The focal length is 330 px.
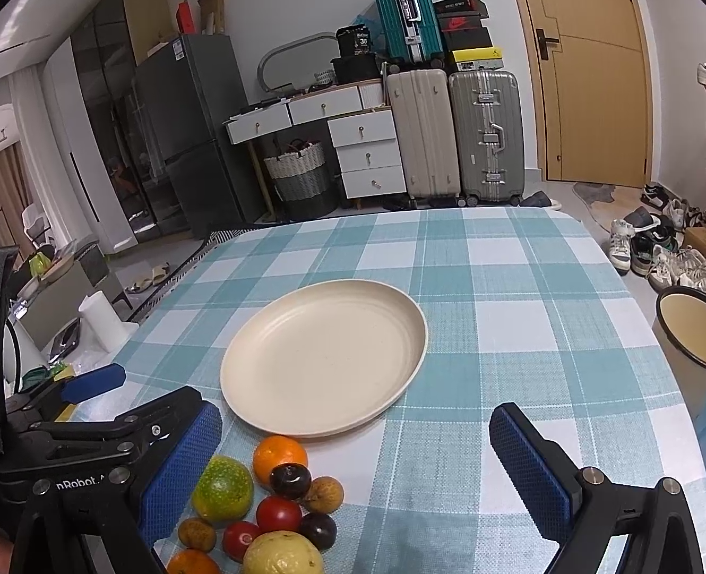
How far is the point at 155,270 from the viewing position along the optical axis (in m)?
1.888

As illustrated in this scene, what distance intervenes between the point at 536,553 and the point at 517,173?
1755 millimetres

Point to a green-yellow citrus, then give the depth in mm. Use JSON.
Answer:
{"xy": [222, 489], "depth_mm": 174}

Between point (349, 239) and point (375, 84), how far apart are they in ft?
4.427

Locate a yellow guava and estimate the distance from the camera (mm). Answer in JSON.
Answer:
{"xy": [283, 568], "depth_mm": 117}

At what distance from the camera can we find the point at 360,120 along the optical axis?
5.218 ft

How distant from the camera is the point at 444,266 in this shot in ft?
1.379

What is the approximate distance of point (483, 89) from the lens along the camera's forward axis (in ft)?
4.279

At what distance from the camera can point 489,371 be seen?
25.7 cm

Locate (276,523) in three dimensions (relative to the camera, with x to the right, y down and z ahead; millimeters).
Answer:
(-48, 145, 159)

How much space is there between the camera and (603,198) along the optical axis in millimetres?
1586

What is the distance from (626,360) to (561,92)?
231.3 centimetres

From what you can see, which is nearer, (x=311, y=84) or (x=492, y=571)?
(x=492, y=571)

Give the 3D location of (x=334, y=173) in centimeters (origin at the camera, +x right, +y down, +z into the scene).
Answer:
(-11.4, -71.5, 196.3)

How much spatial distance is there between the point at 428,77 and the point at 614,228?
1120mm

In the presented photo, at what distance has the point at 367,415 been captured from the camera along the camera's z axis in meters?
0.221

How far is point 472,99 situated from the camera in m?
1.359

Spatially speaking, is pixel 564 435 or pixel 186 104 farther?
pixel 186 104

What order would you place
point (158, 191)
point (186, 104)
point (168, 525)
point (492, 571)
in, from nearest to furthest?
point (168, 525), point (492, 571), point (186, 104), point (158, 191)

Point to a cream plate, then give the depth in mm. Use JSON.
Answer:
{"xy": [261, 352], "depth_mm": 333}

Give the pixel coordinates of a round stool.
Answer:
(700,334)
